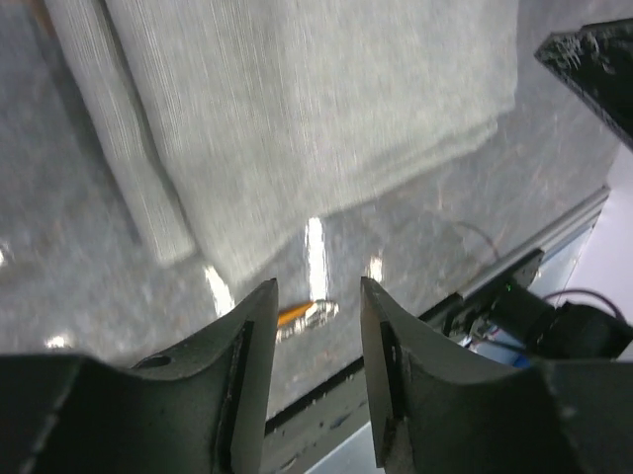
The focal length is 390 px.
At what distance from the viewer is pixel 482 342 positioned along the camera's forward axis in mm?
544

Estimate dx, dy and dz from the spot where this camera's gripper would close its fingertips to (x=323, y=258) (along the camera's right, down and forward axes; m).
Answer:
(0.003, -0.005, 0.115)

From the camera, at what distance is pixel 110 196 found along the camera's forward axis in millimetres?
160

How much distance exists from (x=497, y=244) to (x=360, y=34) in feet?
1.073

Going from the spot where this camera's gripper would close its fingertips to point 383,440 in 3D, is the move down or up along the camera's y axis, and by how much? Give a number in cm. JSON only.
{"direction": "down", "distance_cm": 2.8}

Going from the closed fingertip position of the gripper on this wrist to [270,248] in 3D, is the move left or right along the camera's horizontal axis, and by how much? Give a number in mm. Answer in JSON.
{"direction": "left", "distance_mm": 27}

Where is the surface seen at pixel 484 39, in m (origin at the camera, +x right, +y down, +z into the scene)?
(0.107, -0.133, 0.254)

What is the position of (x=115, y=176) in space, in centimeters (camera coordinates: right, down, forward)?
(-8.4, -2.6, 15.7)

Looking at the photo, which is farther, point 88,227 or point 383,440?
point 88,227

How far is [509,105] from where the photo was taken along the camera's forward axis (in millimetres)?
315

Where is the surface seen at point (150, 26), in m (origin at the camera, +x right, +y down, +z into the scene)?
(-0.062, -0.077, 0.139)

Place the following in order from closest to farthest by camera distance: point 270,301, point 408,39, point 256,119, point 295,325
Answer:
point 270,301 < point 256,119 < point 408,39 < point 295,325

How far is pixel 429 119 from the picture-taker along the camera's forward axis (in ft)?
0.838

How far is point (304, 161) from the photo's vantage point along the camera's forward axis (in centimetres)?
21.1

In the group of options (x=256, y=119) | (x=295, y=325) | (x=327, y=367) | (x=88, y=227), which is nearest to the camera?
(x=88, y=227)

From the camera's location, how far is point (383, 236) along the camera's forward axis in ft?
0.969

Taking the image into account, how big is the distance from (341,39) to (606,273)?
72.2 cm

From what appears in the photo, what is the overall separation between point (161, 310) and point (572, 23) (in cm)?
37.5

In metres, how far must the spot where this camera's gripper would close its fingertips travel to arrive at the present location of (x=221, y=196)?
0.073

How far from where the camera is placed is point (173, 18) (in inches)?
5.61

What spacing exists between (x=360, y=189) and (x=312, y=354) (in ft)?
0.477

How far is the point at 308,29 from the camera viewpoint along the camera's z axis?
0.176m

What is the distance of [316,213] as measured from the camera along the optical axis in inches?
9.27

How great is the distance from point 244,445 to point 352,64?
182mm

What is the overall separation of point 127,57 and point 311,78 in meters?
0.083

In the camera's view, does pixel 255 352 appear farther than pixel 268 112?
No
